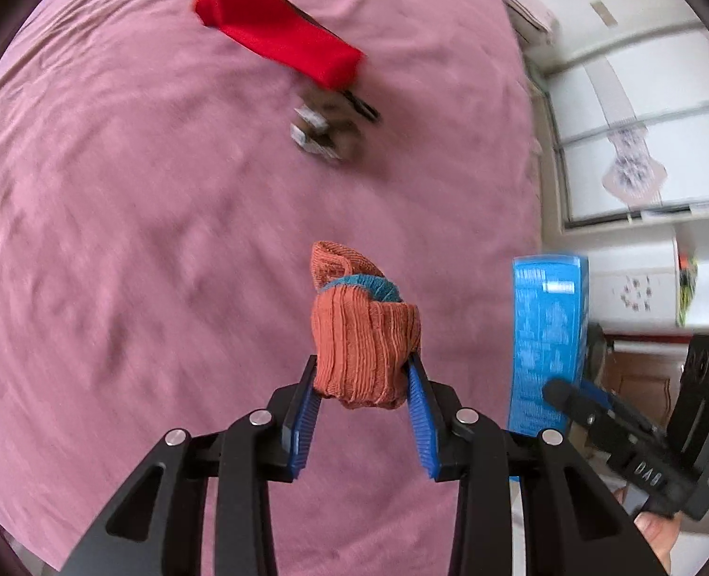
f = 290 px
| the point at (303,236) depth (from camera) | 0.201 m |
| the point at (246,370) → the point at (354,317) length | 0.112 m |
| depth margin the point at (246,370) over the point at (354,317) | 0.074 m |
